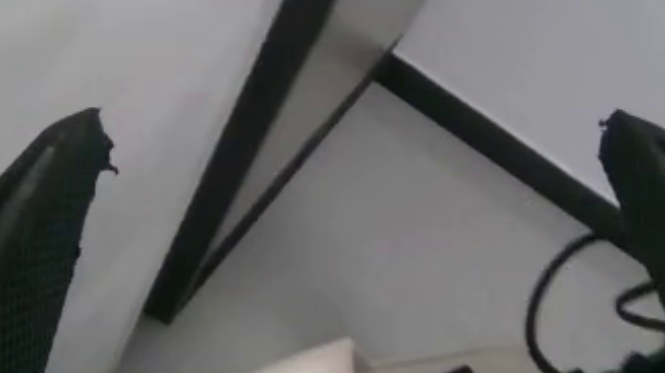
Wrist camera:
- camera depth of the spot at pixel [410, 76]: 4.1 ft.
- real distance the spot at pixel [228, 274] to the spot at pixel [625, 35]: 2.8 ft.
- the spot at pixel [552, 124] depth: 4.3 ft.
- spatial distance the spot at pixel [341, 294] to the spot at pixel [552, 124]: 2.1 ft.
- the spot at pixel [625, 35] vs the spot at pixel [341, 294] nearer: The spot at pixel [341, 294].
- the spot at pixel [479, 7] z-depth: 4.1 ft.
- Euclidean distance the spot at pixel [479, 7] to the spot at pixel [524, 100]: 0.7 ft.
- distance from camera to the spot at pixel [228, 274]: 2.8 ft.
